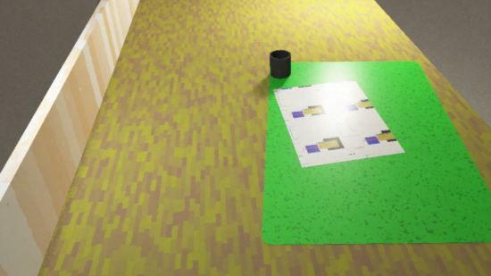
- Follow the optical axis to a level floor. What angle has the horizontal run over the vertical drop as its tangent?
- Approx. 53 deg
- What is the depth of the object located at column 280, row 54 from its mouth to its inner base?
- Approx. 5 centimetres
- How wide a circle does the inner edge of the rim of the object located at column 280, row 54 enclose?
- Approx. 5 centimetres
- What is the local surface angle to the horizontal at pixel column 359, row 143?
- Approx. 0 deg
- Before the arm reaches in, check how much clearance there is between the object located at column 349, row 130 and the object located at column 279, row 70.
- Approx. 5 centimetres
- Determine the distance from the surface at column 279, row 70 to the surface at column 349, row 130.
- Approx. 27 centimetres
